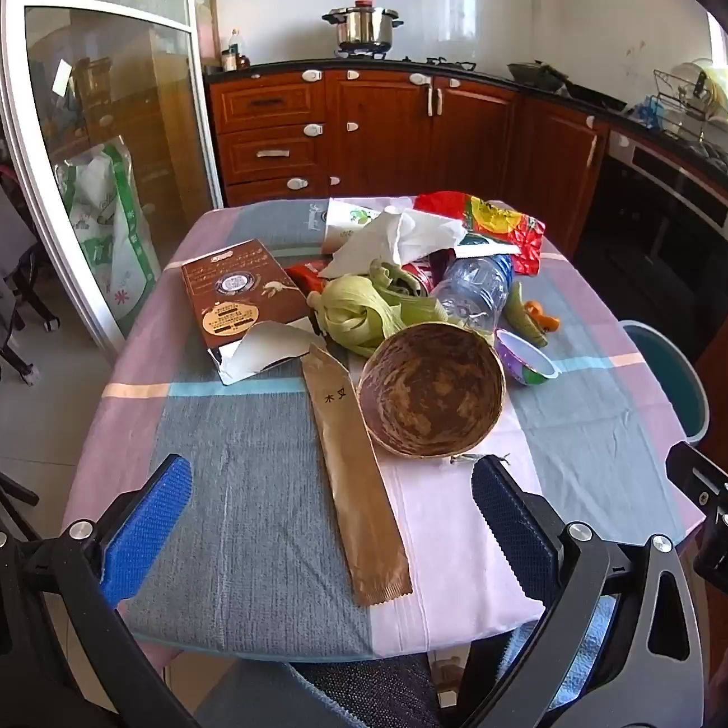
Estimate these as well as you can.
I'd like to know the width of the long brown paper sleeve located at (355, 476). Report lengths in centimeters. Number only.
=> 3.4
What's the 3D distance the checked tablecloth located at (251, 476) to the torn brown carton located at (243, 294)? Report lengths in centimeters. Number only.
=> 18.1
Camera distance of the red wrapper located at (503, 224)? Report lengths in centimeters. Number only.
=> 36.9
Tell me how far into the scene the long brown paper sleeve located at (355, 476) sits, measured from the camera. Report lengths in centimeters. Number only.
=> 21.7
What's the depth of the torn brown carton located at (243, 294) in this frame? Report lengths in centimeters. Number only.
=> 32.8
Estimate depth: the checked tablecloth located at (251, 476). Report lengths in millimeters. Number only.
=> 225
